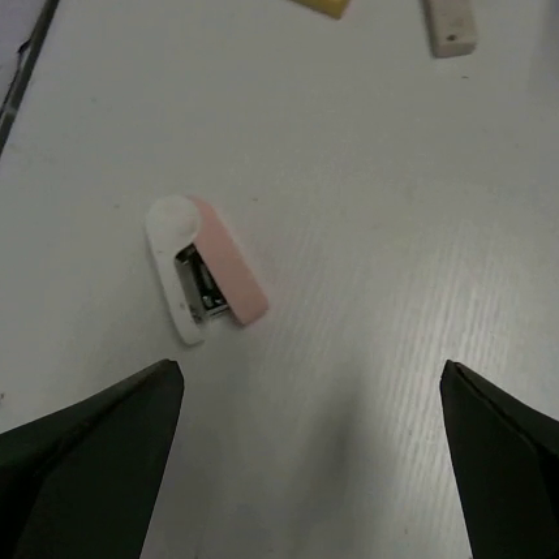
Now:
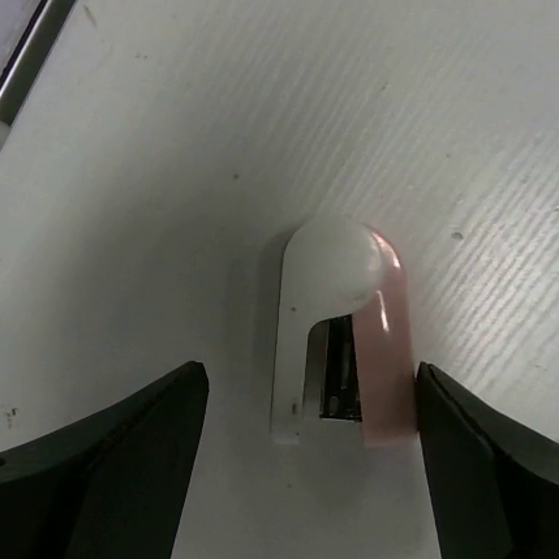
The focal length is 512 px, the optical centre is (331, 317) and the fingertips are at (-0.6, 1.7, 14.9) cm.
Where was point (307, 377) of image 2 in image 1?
[184, 290]
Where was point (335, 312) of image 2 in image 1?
[183, 244]
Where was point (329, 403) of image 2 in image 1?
[204, 301]
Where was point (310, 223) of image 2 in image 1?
[154, 204]
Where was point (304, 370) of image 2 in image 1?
[181, 286]
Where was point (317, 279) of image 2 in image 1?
[164, 229]
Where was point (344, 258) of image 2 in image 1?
[174, 213]
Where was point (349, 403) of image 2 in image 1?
[216, 296]
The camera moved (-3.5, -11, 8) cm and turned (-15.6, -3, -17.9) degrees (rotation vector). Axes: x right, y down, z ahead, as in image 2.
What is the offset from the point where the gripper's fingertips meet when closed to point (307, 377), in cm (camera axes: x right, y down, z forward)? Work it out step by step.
Same point in image 1: (184, 290)
Lens distortion: small
Corrected for the turn = (184, 290) rotated by (15.6, 3, 17.9) degrees = (242, 105)
Shift in y = 105 - 377 = -272 px
Pixels from centre = 105 - 317 = -212 px
Depth = (focal length * move down - pixels from centre * move ahead) / shift = (512 * (-11) - (-212) * 8) / (-272) = (-5632 - (-1696)) / (-272) = -3936 / (-272) = 14.5 cm
Right of the camera = (x - centre x) * depth / focal length = (307 - 331) * 14.5 / 512 = -0.7 cm
Down from the camera = (y - centre y) * depth / focal length = (377 - 317) * 14.5 / 512 = 1.7 cm
Offset = (right, down, depth) - fingertips = (-0.7, 1.7, 14.5) - (-0.6, 1.7, 14.9) = (-0.1, 0.0, -0.4) cm
Between the fingers? yes
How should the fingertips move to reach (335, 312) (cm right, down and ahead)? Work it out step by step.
Same point in image 1: (183, 244)
Lens distortion: small
Corrected for the turn = (183, 244) rotated by (15.6, 3, 17.9) degrees = (254, 53)
Shift in y = 53 - 312 = -259 px
Pixels from centre = 53 - 317 = -264 px
Depth = (focal length * move down - pixels from centre * move ahead) / shift = (512 * (-11) - (-264) * 8) / (-259) = (-5632 - (-2112)) / (-259) = -3520 / (-259) = 13.6 cm
Right of the camera = (x - centre x) * depth / focal length = (335 - 331) * 13.6 / 512 = 0.1 cm
Down from the camera = (y - centre y) * depth / focal length = (312 - 317) * 13.6 / 512 = -0.1 cm
Offset = (right, down, depth) - fingertips = (0.1, -0.1, 13.6) - (-0.6, 1.7, 14.9) = (0.7, -1.8, -1.3) cm
Between the fingers? no
